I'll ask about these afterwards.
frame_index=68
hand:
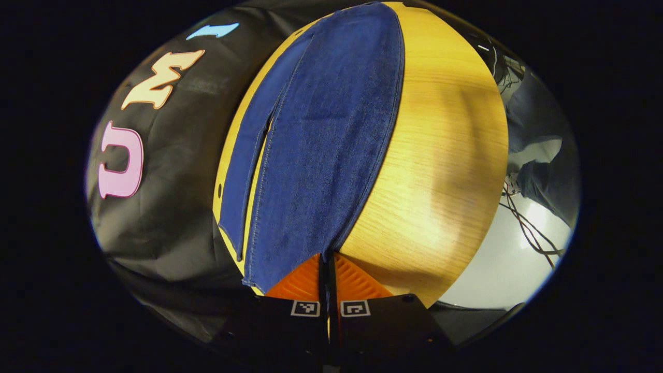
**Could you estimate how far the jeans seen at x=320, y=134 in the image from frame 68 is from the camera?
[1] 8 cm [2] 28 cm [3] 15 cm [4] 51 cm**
[3]

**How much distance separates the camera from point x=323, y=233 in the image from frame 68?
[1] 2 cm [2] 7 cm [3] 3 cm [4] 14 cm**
[4]

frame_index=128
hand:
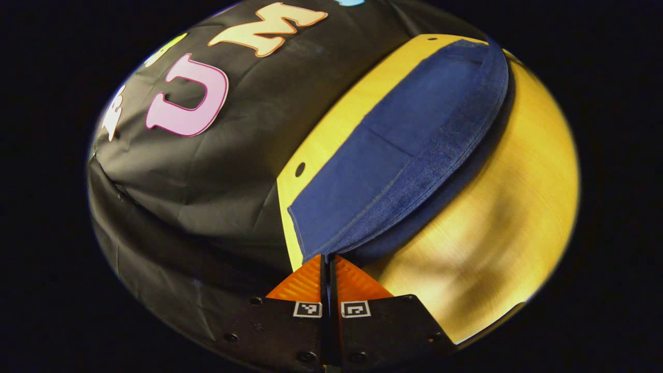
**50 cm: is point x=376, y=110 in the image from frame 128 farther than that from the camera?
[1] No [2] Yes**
[1]

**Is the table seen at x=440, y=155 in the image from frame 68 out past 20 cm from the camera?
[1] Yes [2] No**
[2]

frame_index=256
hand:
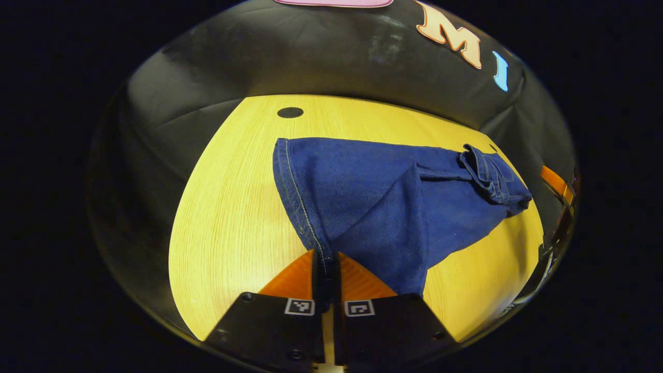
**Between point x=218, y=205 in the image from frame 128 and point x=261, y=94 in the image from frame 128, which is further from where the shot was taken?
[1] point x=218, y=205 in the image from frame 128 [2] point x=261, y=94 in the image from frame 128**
[1]

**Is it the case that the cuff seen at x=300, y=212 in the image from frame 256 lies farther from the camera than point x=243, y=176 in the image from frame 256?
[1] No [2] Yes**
[1]

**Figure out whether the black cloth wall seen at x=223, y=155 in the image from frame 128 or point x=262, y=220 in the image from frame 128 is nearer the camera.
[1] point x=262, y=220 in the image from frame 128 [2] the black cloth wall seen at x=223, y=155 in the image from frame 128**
[2]

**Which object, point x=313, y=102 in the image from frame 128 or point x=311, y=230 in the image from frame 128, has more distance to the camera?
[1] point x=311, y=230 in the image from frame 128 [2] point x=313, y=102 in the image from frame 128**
[2]

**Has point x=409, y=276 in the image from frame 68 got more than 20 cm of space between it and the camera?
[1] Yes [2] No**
[2]

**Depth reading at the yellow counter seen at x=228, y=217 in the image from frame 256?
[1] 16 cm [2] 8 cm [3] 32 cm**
[1]

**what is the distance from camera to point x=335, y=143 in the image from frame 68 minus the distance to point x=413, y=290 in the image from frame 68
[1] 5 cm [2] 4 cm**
[1]

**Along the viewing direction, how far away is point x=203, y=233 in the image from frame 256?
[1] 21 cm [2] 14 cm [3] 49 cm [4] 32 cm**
[2]

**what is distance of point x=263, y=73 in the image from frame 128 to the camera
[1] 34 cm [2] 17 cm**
[1]

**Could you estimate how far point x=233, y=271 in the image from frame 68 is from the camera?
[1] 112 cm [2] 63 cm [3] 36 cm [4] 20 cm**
[2]

